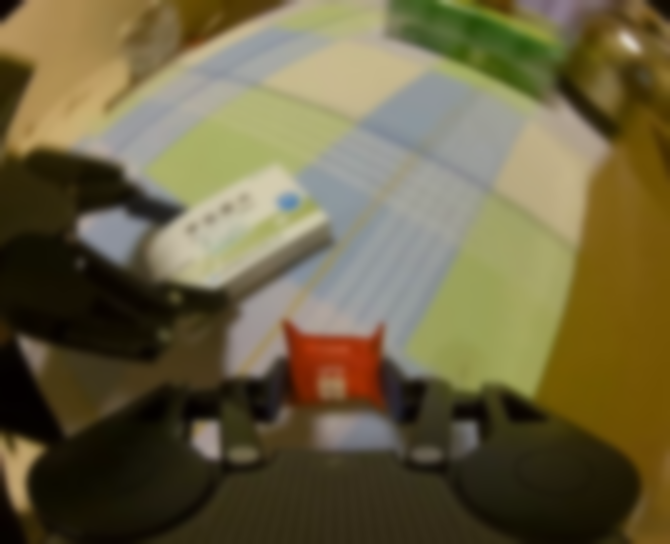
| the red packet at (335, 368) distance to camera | 5.3 in |
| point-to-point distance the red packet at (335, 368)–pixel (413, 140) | 8.6 in |
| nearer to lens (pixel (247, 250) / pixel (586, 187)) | pixel (247, 250) |
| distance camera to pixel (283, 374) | 4.7 in |
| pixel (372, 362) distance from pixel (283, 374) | 1.6 in |
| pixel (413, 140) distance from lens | 10.0 in |
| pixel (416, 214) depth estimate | 8.7 in |
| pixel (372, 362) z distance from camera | 5.3 in |
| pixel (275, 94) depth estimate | 11.2 in |
